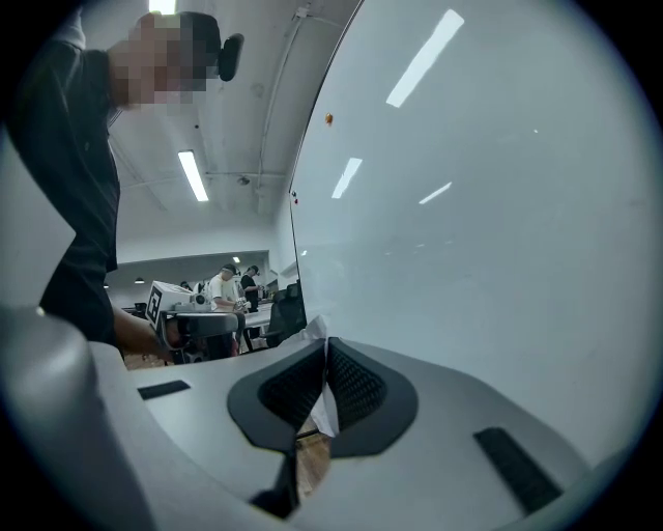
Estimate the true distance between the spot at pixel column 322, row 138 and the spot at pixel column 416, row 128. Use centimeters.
34.5 cm
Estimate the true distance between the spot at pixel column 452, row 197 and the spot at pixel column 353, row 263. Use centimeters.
23.2 cm
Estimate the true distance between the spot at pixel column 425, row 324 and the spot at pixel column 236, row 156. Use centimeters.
312.0 cm
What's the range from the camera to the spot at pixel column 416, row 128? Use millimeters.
147 mm
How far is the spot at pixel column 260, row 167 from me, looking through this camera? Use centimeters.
228.6 cm
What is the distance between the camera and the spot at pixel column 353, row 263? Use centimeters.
34.1 cm
